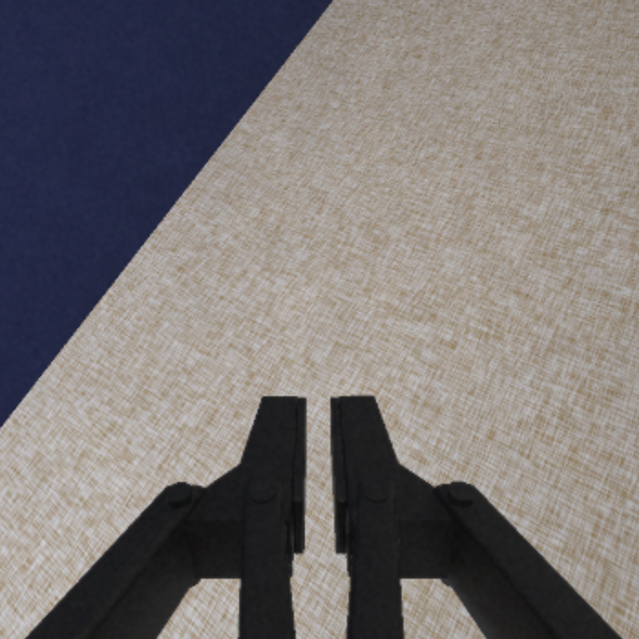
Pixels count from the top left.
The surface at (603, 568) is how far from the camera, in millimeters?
Close to 310 millimeters.
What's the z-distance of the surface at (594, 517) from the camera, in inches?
Estimated at 12.6 inches.
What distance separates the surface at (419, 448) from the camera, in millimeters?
I'd say 360 millimeters.
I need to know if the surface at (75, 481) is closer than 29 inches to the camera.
Yes.
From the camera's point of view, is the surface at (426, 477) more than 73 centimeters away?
No.
